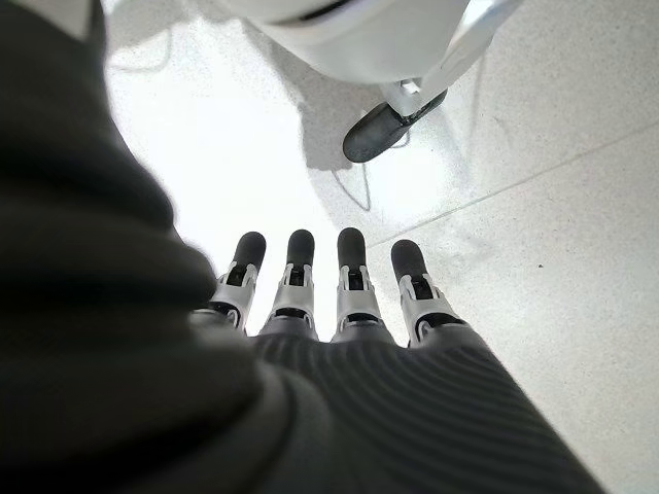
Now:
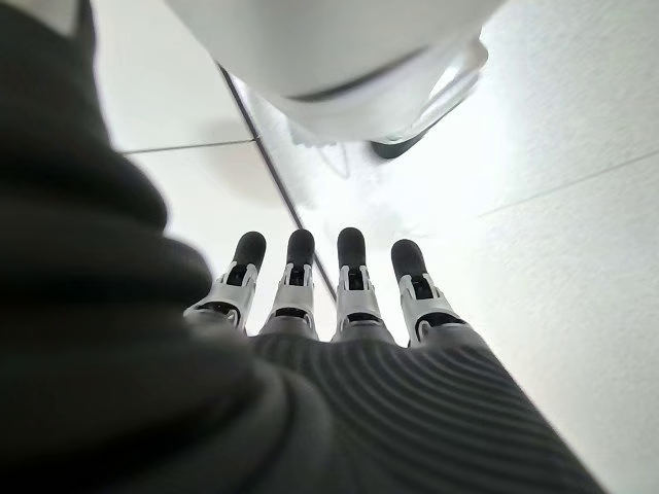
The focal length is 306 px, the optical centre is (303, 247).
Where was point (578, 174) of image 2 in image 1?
[430, 214]
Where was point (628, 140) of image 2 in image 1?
[470, 182]
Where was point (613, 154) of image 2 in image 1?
[458, 195]
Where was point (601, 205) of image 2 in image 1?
[456, 241]
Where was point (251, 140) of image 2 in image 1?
hidden
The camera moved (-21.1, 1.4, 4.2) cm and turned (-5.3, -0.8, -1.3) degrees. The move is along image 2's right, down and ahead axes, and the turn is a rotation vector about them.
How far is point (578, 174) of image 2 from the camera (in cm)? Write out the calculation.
Match in image 1: (430, 214)
Lens distortion: small
Corrected for the turn = (430, 214) rotated by (5.3, 0.8, 1.3) degrees = (438, 188)
Parallax in x = 438 - 578 = -140 px
Pixels from centre = 438 - 303 = 135 px
Depth = (focal length × move right - pixels from centre × move ahead) / parallax = (306 × (-21.1) - 135 × 4.2) / (-140) = (-6456.6 - 567) / (-140) = -7023.6 / (-140) = 50.2 cm
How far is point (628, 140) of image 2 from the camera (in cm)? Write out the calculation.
Match in image 1: (470, 182)
Lens distortion: too large to triangulate
Depth by eye ≈ 46.7 cm
